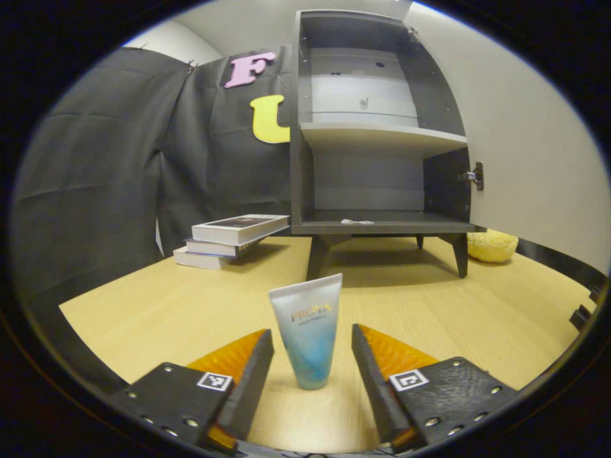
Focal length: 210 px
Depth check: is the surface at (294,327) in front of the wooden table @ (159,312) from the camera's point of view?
yes

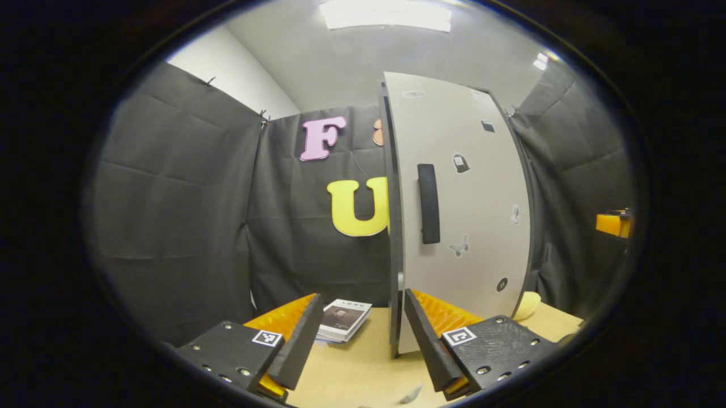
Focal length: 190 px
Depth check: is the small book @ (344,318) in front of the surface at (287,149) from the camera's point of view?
yes

